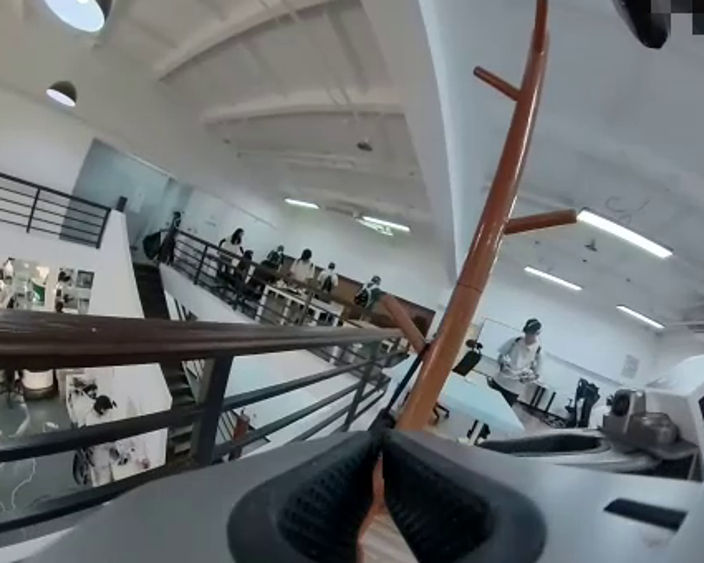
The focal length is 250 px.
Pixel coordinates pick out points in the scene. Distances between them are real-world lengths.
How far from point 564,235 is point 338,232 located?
5583 mm

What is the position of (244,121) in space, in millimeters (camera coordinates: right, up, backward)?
(-2301, 3396, -4766)

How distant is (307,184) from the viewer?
6668 millimetres

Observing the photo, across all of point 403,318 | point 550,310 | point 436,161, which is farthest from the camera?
point 550,310

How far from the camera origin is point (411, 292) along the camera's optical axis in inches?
247.75

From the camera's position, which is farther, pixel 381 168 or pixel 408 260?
pixel 408 260

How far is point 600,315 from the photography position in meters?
4.279

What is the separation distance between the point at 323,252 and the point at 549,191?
18.030ft

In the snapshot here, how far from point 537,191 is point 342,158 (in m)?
3.814

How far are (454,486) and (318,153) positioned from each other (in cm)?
599.2

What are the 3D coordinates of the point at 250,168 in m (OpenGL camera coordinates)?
(-2.702, 3.043, -6.331)

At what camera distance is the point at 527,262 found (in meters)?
5.262

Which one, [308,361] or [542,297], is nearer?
[308,361]

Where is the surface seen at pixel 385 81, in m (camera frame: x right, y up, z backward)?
(0.379, 2.685, -2.911)

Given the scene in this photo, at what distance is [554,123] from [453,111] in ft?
6.483

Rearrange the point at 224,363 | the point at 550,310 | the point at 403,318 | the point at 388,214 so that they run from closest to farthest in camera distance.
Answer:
the point at 403,318 < the point at 224,363 < the point at 550,310 < the point at 388,214

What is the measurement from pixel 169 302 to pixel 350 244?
4.826 meters

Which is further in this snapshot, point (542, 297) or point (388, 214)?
point (388, 214)

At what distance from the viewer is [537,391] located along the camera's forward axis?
4.618 m

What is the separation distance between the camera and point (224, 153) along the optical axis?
5.706 meters

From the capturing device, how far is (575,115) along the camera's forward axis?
73.54 inches

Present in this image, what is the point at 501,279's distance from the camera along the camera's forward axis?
5564mm

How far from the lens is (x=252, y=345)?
26.45 inches
